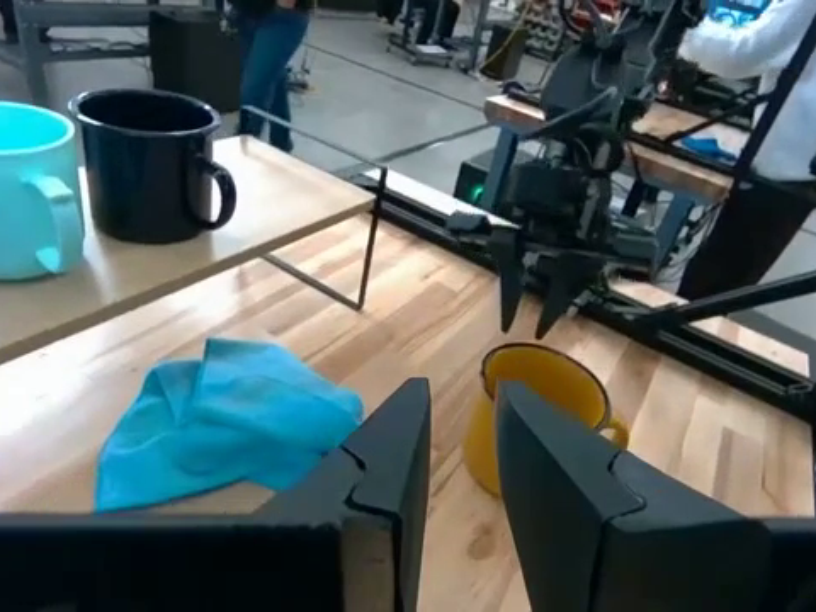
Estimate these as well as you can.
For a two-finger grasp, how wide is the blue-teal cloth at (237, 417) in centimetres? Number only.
19.8
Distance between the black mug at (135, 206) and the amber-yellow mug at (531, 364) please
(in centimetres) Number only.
34.7
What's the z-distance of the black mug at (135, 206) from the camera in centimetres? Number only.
39.3
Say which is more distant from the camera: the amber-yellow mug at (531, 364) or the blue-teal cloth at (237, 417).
amber-yellow mug
